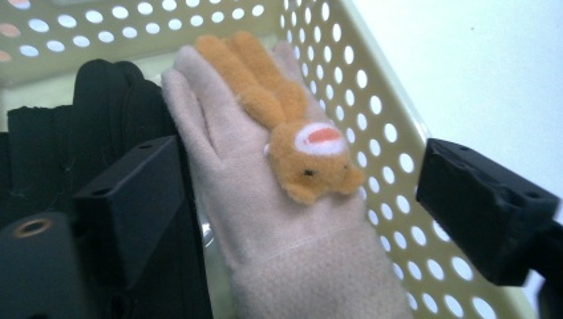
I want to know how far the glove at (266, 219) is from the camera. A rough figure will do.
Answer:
134 millimetres
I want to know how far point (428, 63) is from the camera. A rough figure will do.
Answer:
239 millimetres
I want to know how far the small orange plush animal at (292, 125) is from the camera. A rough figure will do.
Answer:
141 millimetres
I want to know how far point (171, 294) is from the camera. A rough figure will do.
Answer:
136 millimetres
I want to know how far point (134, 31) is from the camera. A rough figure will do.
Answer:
191 millimetres
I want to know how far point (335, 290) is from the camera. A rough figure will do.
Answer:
124 millimetres
